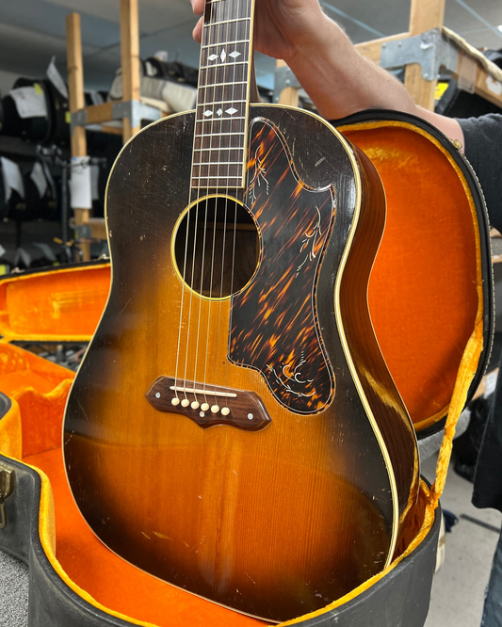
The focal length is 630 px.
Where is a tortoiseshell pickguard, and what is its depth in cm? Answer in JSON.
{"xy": [283, 277], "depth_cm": 66.7}
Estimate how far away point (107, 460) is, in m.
0.75
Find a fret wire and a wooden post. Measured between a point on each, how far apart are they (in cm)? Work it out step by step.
Fret wire: pixel (221, 102), depth ≈ 72.5 cm
Wooden post: pixel (76, 105), depth ≈ 247.1 cm
Offset across the image ≈ 86.7 cm
Depth offset = 247.1 − 72.5 = 174.6 cm
Total distance = √(offset across the image² + depth offset²) = √(86.7² + 174.6²) = 194.9 cm
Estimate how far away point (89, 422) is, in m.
0.76
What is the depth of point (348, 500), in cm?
61.0
